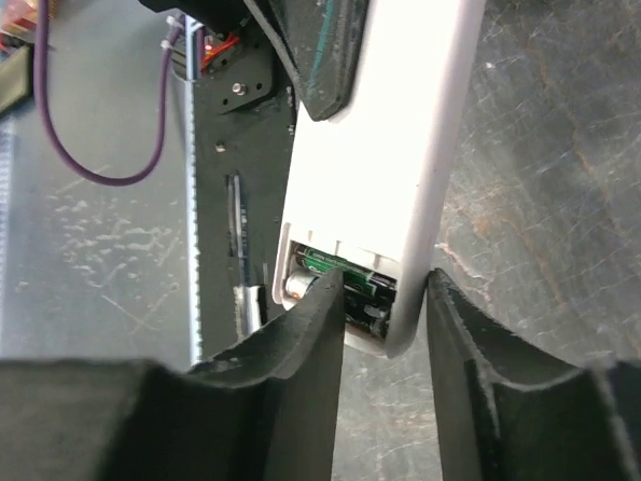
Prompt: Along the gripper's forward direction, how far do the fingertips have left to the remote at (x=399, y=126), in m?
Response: 0.022

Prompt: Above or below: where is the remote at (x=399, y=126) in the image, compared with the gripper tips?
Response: above

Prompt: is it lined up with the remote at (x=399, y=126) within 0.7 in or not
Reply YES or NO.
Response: NO

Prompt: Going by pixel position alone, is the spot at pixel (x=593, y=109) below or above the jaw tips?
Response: above

